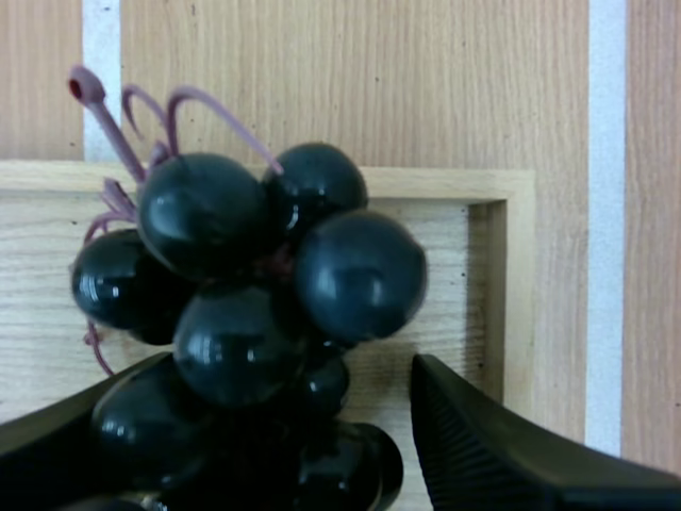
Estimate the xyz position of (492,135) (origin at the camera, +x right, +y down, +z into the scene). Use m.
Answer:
(0.047, -0.039, 0.129)

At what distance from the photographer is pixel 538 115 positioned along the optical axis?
0.13 m

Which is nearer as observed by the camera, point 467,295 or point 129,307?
point 129,307

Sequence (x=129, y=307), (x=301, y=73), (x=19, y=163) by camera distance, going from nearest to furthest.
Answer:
(x=129, y=307), (x=19, y=163), (x=301, y=73)

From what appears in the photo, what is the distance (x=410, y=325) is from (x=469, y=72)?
3.16 inches

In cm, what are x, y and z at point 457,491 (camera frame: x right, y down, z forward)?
(2.2, 4.5, 8.0)

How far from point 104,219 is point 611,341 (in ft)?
0.52

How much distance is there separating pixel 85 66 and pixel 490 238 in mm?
133

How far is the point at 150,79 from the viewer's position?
0.414 ft

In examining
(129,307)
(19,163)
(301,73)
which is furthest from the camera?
(301,73)

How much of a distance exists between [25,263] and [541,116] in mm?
162

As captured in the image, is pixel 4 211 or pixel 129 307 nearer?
pixel 129 307

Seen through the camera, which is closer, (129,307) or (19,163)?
(129,307)

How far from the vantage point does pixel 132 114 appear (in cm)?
12.7

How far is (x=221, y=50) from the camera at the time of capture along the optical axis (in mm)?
126

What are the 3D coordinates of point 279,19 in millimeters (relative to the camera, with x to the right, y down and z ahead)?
(-20, -74, 126)

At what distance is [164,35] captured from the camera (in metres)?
0.13

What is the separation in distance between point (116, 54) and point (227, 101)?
0.121ft

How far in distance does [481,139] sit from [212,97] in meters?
0.09

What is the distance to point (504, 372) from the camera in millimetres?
110

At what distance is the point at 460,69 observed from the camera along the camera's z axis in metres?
0.13

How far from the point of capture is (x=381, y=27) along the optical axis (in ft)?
0.42

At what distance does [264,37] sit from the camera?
4.97 inches
